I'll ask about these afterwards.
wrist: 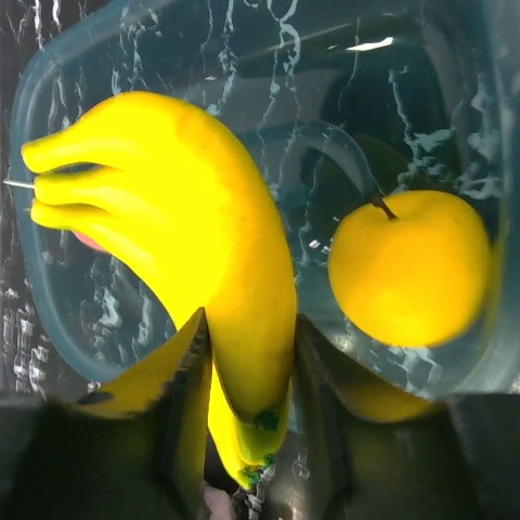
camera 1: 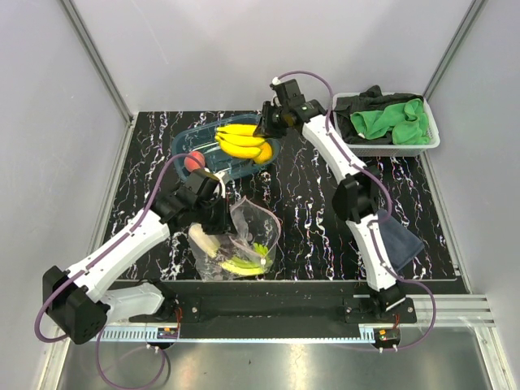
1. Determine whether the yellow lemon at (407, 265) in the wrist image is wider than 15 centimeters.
no
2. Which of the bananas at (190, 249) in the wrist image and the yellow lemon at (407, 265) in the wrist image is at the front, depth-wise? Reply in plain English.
the bananas
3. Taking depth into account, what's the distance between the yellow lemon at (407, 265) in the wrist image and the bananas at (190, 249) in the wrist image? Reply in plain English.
roughly 9.8 centimeters
